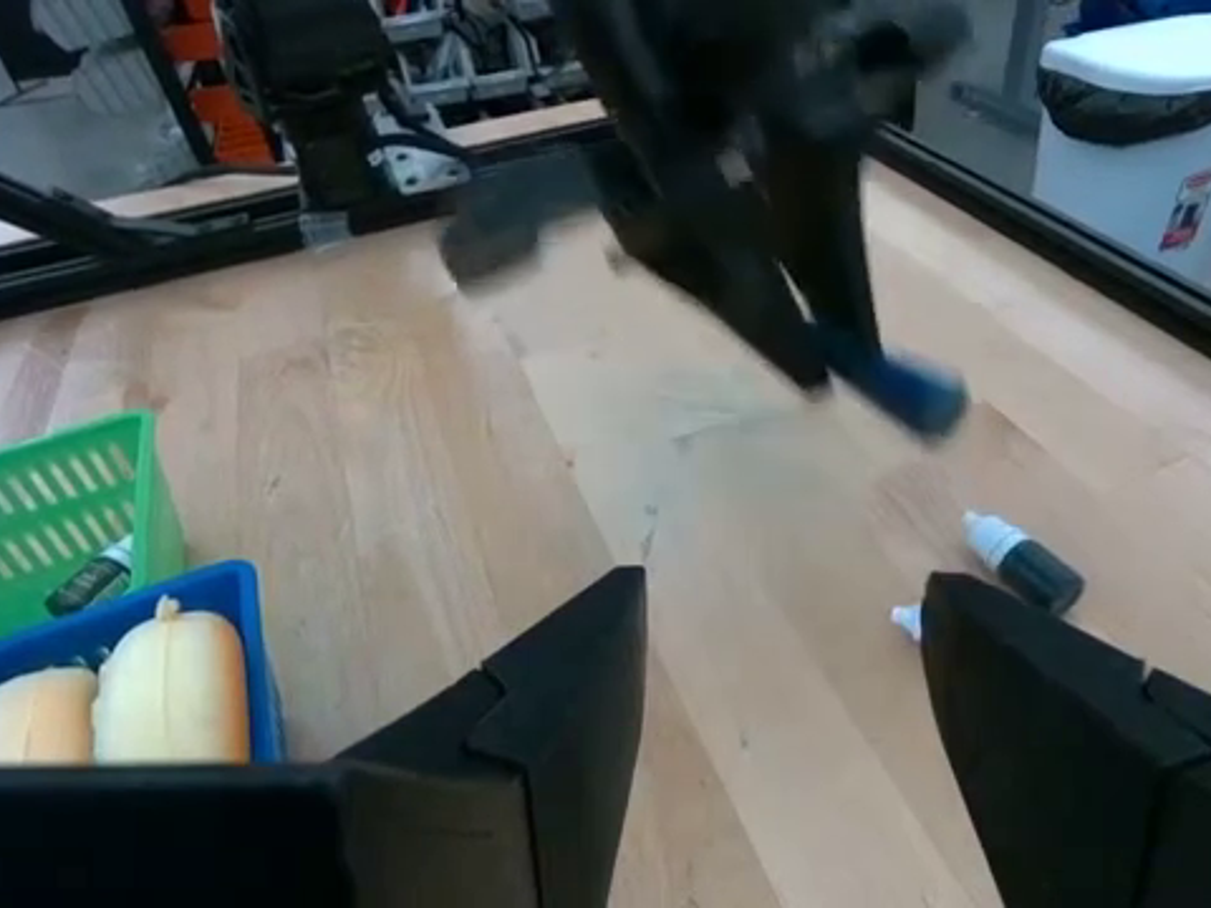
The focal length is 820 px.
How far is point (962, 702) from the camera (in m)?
0.091
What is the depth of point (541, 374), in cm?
41.6
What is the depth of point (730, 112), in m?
0.231
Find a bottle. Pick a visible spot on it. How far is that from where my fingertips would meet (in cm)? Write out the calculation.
Where the fingertips would meet: at (783, 597), depth: about 10.9 cm
Bottle: at (1048, 583), depth: about 27.8 cm
Ahead = object depth - fingertip depth = 27.8 - 10.9 = 16.9 cm
Right of the fingertips: about 10.7 cm
Down from the fingertips: about 2.4 cm
Straight-line distance = sqrt(ahead^2 + right^2 + down^2) = sqrt(16.9^2 + 10.7^2 + 2.4^2) = 20.1 cm
